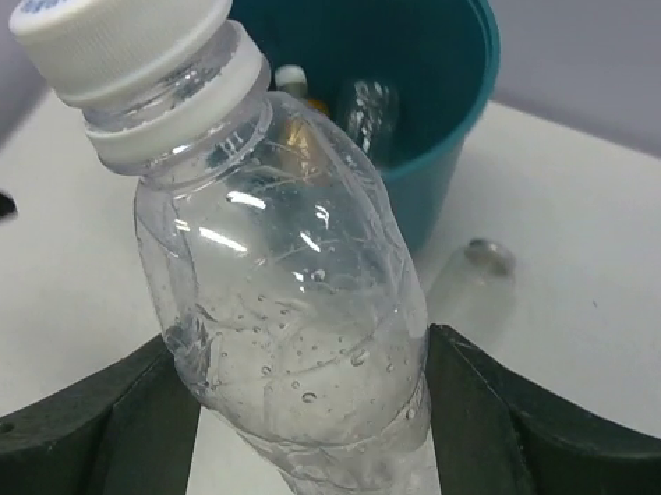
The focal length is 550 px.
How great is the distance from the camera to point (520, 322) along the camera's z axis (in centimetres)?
57.9

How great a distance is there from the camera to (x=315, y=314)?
0.387 feet

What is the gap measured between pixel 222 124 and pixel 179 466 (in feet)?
0.245

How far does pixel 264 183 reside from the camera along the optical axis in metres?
0.110

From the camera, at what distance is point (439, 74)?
1.618 feet

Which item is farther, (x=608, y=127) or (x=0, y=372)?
(x=608, y=127)

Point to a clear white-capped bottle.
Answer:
[276, 293]

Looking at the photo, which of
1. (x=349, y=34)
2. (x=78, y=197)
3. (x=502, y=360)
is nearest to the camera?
(x=349, y=34)

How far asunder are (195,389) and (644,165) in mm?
663

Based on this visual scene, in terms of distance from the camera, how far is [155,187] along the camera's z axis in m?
0.109

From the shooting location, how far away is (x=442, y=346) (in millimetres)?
128

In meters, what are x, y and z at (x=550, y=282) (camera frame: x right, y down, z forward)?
(0.238, 0.038, 0.594)

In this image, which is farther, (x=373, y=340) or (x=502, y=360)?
(x=502, y=360)

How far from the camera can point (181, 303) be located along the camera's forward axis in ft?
0.377

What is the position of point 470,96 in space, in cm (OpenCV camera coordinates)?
(10.8, -11.6, 42.7)

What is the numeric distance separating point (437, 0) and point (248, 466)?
1.512 ft

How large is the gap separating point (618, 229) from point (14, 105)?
82.2 cm

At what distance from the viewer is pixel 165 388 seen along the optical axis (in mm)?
108
